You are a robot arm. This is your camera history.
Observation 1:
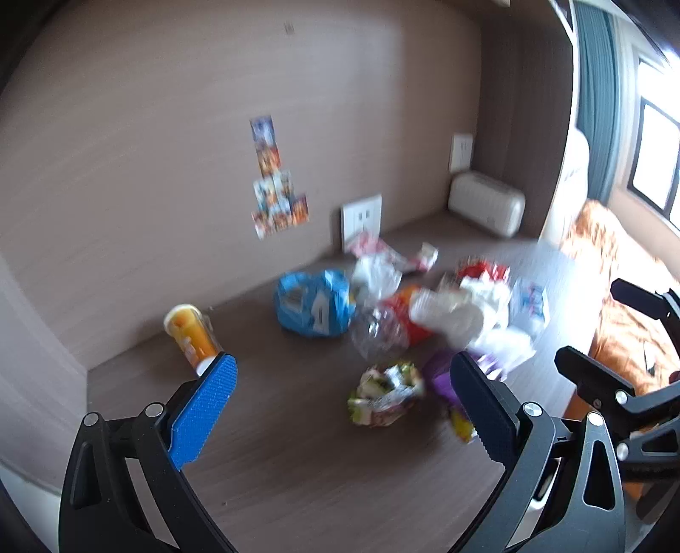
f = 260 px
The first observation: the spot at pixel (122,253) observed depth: 23.9 centimetres
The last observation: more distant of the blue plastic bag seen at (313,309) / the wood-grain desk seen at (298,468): the blue plastic bag
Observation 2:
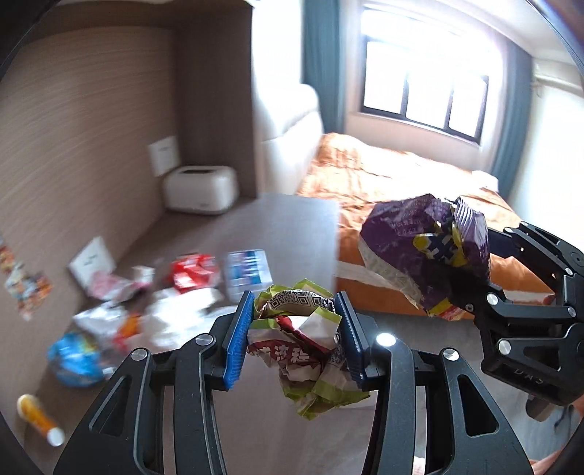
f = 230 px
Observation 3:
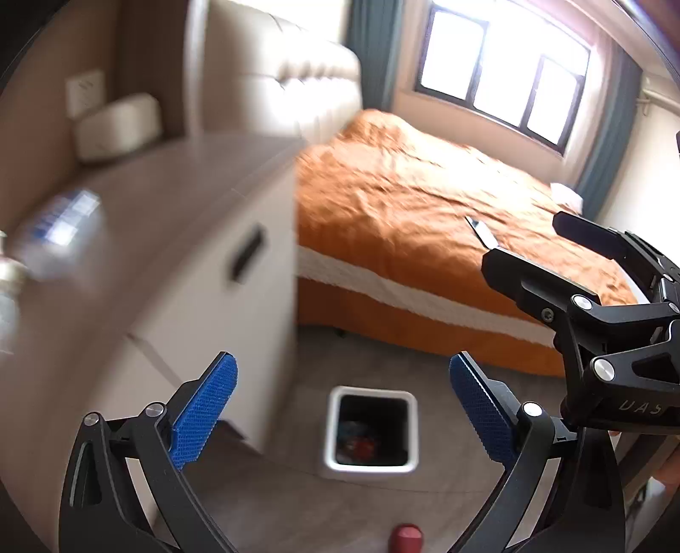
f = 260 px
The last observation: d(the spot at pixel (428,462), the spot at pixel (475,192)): 112.8 centimetres
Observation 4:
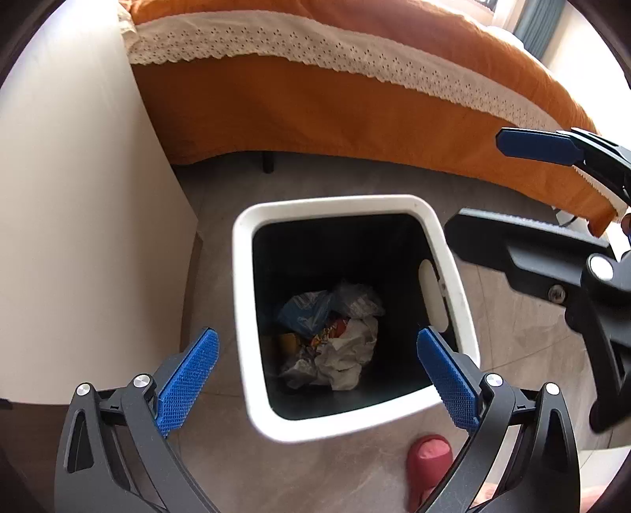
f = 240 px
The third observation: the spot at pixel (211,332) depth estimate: 24.1 centimetres
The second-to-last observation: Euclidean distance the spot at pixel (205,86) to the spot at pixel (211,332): 56.4 centimetres
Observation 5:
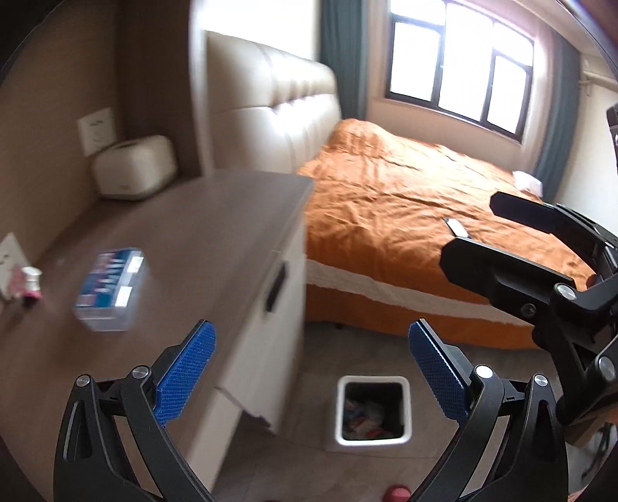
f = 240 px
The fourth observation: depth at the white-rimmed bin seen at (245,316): 17.7 centimetres
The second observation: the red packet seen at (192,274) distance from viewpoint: 28.5 centimetres
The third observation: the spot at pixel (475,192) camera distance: 102.7 centimetres
